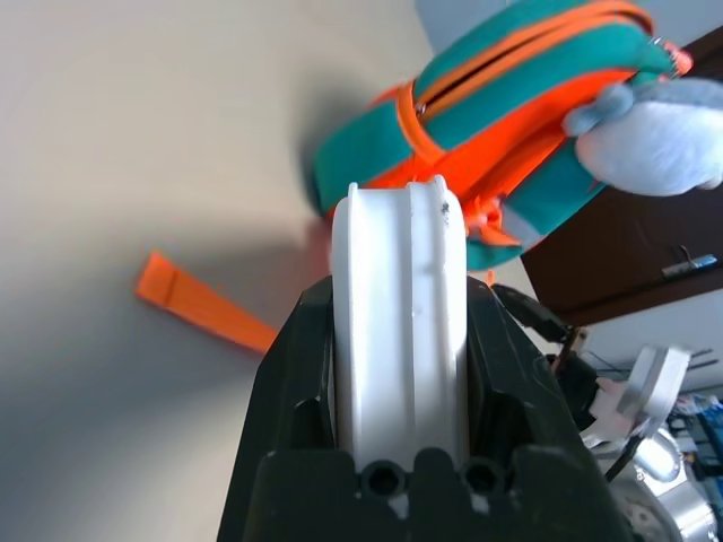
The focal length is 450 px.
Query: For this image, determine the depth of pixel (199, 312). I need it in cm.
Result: 23.7 cm
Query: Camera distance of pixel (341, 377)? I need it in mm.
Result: 99 mm
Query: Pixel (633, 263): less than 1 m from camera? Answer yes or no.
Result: no
